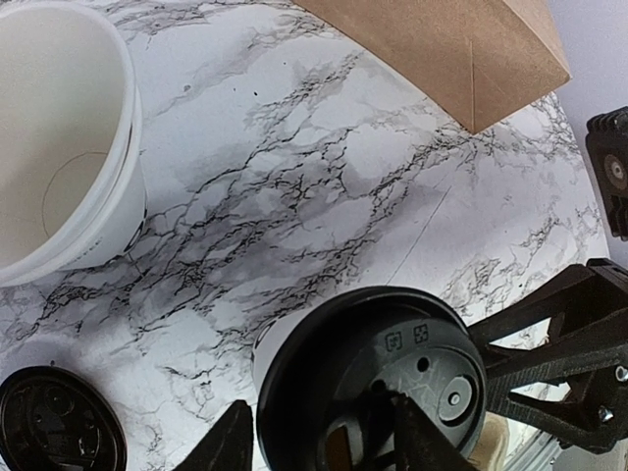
### Which is at less depth: the spot at pixel (195, 301) or the spot at pixel (312, 197)?
the spot at pixel (195, 301)

### Which is at less depth: the spot at pixel (43, 366) or the spot at pixel (529, 131)?
the spot at pixel (43, 366)

### Which is at less depth: the spot at pixel (270, 420) or the spot at pixel (466, 271)?
the spot at pixel (270, 420)

### From where this photo was taken, how far away is the spot at pixel (577, 360)? Give it in inches.
3.6 in or so.

### distance the spot at pixel (270, 420) and the spot at pixel (529, 131)
Give it in inches.
I get 16.3 in.

### Estimate, in the real 3D scene, the distance from the spot at pixel (466, 271) to the spot at pixel (312, 197). Give it in inches.
roughly 5.8 in

